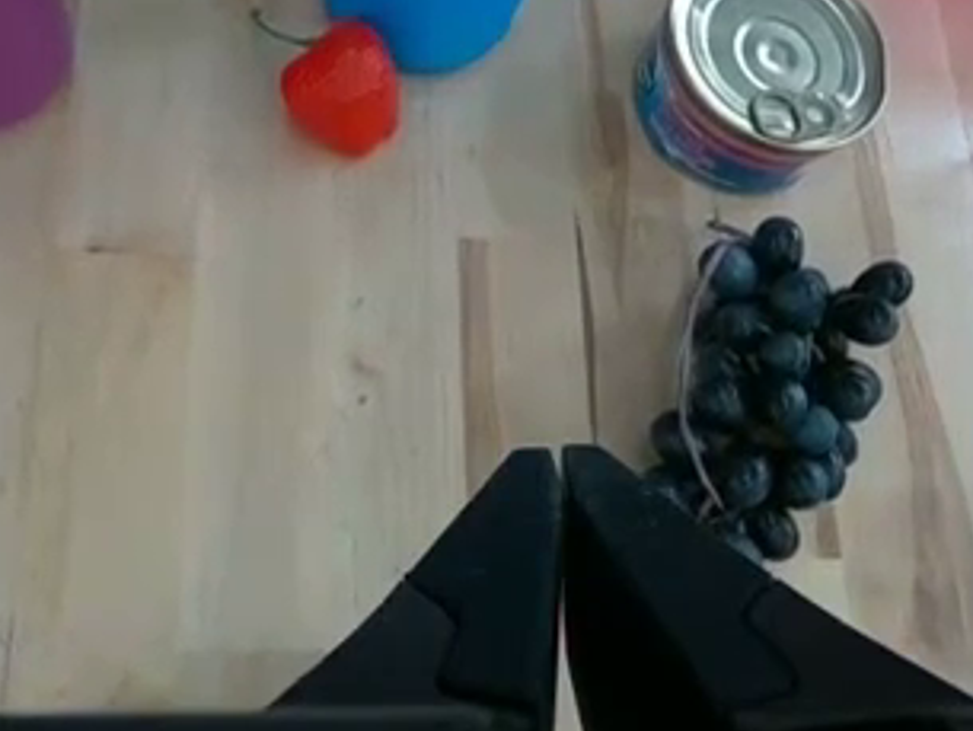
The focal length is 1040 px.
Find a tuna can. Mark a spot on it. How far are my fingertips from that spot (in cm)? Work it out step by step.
Where the fingertips would meet: at (578, 505), depth ≈ 10.9 cm
Tuna can: at (757, 78), depth ≈ 36.7 cm
Forward = object depth - fingertip depth = 36.7 - 10.9 = 25.8 cm
Right of the fingertips ≈ 8.8 cm
Down from the fingertips ≈ -10.7 cm
Total distance = √(forward² + right² + down²) = √(25.8² + 8.8² + (-10.7)²) = 29.3 cm
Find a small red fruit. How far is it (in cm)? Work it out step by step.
Position in the image: (339, 84)
Edges: (308, 48), (388, 138)
Size in the image = √((388 - 308)² + (138 - 48)²) = 120 px
True size ≈ 4.0 cm
Depth = focal length · true size / size in the image = 1040 · 4.0 / 120 = 34.7 cm
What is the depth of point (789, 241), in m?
0.349
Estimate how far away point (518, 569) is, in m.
0.076
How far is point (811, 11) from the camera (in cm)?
37.9
